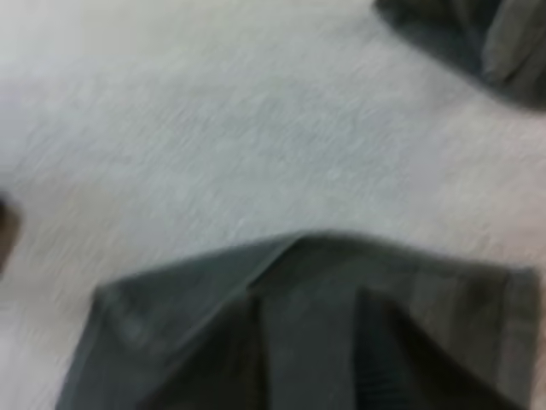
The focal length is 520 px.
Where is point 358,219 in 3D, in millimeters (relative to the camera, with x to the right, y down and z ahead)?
(49, 4, 318)

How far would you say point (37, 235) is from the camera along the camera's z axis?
40.1 cm

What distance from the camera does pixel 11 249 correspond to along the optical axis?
1.330ft

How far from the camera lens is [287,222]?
33.3 centimetres

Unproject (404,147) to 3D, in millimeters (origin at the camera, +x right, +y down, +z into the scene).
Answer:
(78, -41, 323)

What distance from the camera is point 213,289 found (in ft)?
1.120

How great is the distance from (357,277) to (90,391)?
190mm

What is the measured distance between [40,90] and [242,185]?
0.223 m

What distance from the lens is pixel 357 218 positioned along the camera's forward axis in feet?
1.044

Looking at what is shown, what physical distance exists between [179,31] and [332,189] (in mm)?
193

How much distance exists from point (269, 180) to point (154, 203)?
0.287ft

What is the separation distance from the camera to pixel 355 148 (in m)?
0.333

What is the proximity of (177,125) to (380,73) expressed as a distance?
0.151 metres

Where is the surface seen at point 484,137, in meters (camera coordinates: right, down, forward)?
(0.121, -0.045, 0.308)

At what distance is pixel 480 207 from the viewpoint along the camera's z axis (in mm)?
296

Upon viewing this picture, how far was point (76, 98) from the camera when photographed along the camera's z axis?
433mm

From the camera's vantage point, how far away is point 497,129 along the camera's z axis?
307 mm

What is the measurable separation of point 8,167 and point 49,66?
96mm
